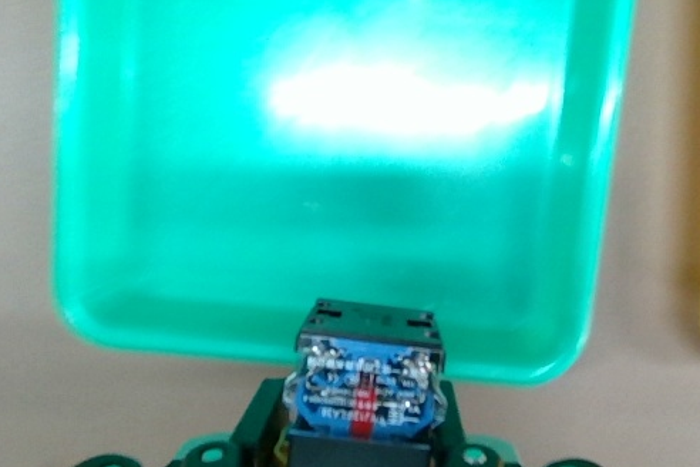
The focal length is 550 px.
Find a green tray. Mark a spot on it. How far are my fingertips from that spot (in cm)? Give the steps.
Where the fingertips would meet: pixel (360, 413), depth ≈ 16.4 cm
Green tray: pixel (340, 86), depth ≈ 26.8 cm
Ahead = object depth - fingertip depth = 26.8 - 16.4 = 10.4 cm
Right of the fingertips ≈ -1.6 cm
Down from the fingertips ≈ -12.1 cm
Total distance = √(ahead² + right² + down²) = √(10.4² + (-1.6)² + (-12.1)²) = 16.0 cm
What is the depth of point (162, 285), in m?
0.280
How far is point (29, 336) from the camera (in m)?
0.286
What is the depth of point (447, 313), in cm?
28.1
